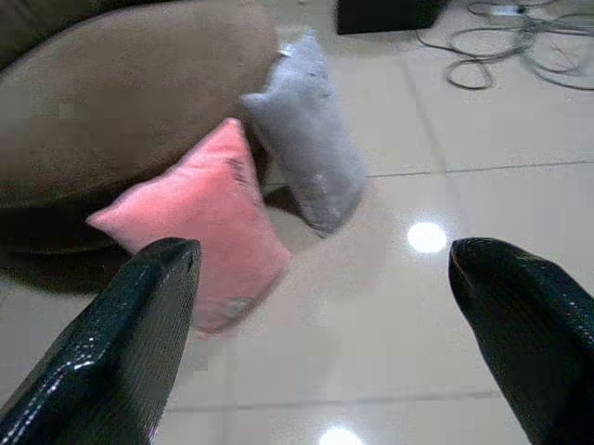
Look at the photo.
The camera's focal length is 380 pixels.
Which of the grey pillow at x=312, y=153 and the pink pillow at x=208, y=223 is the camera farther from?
The grey pillow.
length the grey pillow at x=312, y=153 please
40.4 cm.
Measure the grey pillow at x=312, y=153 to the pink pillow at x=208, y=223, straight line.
29.6 cm.
